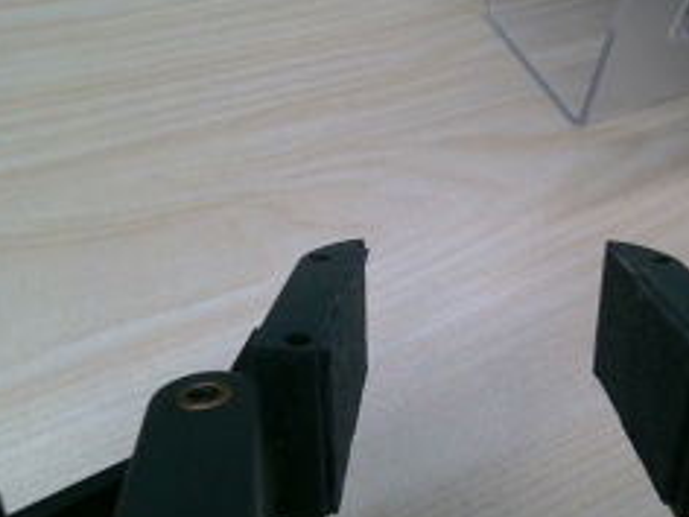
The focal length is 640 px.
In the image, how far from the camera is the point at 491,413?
145mm

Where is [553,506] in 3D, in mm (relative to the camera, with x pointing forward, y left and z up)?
(131, -46, -55)

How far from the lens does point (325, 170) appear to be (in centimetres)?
19.2

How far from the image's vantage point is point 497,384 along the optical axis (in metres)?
0.149

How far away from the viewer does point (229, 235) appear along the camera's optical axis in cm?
17.9

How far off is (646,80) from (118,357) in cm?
17.3

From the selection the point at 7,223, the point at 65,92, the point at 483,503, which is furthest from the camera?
the point at 65,92

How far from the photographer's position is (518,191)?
0.185 metres

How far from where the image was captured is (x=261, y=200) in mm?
186

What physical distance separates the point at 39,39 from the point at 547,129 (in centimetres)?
16.9

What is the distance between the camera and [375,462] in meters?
0.140

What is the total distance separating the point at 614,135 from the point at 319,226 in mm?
101

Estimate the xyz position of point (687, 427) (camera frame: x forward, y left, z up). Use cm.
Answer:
(7.4, -4.3, -2.1)

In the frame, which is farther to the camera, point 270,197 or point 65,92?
point 65,92

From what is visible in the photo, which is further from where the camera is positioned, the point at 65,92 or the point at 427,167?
the point at 65,92

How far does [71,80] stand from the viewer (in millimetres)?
217

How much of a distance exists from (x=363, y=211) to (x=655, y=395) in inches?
4.41
